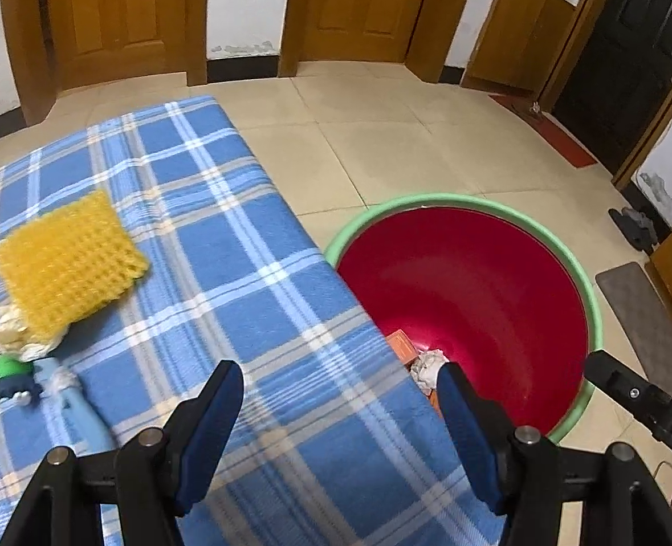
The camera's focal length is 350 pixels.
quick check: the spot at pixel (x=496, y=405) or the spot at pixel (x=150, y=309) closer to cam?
the spot at pixel (x=496, y=405)
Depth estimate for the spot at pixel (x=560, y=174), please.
152.1 cm
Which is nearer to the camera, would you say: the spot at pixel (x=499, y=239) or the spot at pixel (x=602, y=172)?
the spot at pixel (x=499, y=239)
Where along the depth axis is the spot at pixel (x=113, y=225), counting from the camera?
16.6 cm
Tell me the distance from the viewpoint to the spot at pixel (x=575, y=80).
182.0 cm
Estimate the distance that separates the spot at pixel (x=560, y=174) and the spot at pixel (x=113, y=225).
194.5 cm
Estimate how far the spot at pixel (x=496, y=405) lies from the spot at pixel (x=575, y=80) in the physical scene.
282.4 cm
